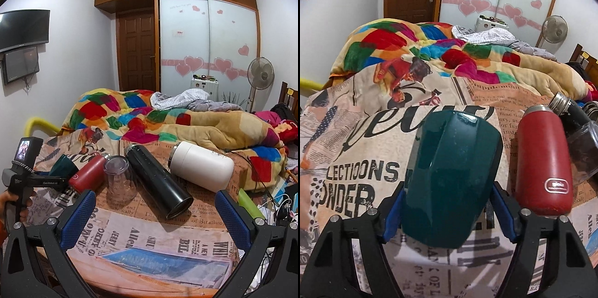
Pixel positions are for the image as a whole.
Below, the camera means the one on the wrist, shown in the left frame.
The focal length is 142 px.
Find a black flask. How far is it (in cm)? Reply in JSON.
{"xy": [158, 179], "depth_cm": 27.0}
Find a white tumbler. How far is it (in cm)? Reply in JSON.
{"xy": [201, 168], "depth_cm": 27.8}
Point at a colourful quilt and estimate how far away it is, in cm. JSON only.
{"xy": [158, 121], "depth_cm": 79.1}
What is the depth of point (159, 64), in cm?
180.1
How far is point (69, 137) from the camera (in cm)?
72.1
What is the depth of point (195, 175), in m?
0.286
